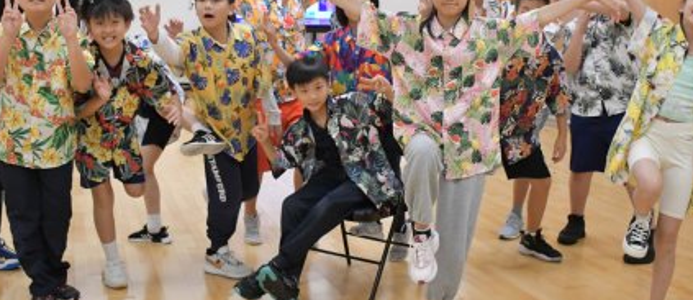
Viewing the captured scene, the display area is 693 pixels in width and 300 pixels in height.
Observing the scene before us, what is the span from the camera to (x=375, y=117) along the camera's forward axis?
12.0 feet

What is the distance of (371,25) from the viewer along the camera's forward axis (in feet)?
10.2

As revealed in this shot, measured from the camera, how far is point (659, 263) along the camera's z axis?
3166 millimetres

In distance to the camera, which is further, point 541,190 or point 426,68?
point 541,190

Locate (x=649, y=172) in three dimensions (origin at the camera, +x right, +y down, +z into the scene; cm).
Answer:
(105, 8, 306)

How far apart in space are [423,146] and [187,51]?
1.32 metres

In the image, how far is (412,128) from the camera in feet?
10.1

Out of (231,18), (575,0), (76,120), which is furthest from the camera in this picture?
(231,18)

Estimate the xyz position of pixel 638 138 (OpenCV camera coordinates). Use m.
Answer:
(1.05, -0.04, 3.18)

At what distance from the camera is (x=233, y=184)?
3963mm

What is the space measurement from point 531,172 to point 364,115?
43.6 inches

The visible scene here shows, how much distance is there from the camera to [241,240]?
4.74 metres

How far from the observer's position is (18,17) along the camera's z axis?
125 inches

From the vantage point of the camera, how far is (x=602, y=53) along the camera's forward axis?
4.42 m

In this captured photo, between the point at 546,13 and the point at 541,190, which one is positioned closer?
the point at 546,13

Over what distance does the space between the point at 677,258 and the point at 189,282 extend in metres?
2.44

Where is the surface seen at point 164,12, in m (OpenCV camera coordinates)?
(-2.59, -1.96, 12.55)

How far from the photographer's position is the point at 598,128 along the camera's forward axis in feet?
14.8

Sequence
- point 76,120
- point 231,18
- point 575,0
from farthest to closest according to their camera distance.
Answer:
1. point 231,18
2. point 76,120
3. point 575,0

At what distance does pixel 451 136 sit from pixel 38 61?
1.59 meters

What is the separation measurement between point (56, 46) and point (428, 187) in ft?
4.99

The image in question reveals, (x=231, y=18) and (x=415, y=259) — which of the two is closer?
(x=415, y=259)

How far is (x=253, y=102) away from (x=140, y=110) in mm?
525
